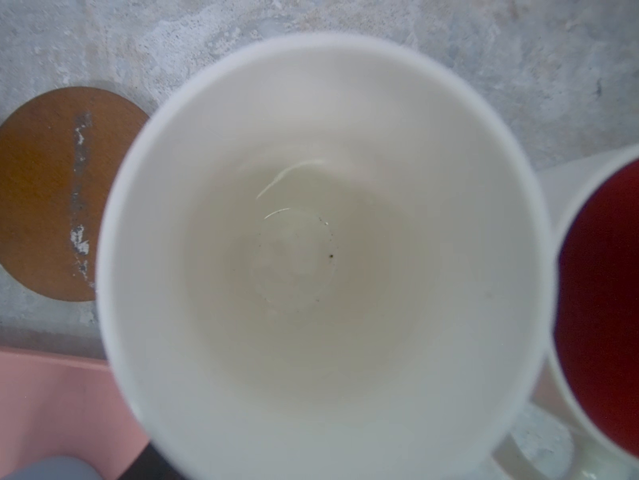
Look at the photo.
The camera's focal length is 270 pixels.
[request] how far do my fingers have to go to hit the brown round coaster seen at (x=61, y=144), each way
In centimetres, please. A rough figure will do.
[reply] To get to the brown round coaster seen at (x=61, y=144): 13 cm to the left, 7 cm up and 9 cm forward.
